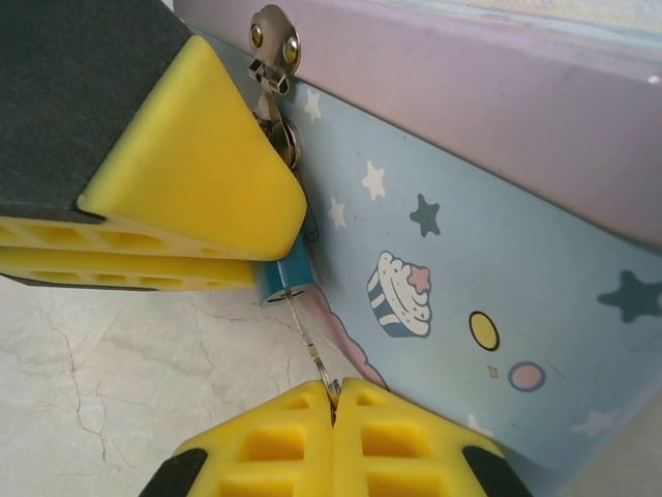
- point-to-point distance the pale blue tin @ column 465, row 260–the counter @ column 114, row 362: 173 mm
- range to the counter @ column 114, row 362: 182 mm
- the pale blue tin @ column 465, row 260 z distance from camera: 67 mm
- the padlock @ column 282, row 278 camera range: 86 mm
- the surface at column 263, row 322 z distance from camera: 178 mm
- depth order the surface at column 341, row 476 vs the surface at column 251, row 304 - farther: The surface at column 251, row 304
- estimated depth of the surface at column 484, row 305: 67 mm
